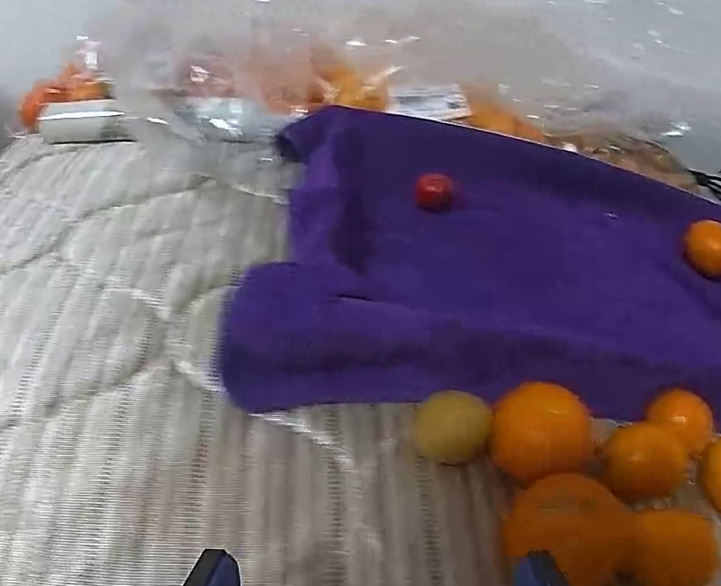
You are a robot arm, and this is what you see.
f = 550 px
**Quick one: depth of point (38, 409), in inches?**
Around 6.9 inches.

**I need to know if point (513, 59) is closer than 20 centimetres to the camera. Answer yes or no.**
No.

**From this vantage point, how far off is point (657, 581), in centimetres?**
Somewhere near 14.0 centimetres.

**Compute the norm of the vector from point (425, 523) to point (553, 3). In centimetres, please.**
roughly 42.9 centimetres

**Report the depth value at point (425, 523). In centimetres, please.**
Roughly 16.5 centimetres from the viewpoint.

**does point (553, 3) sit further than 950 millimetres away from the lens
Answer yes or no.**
No.

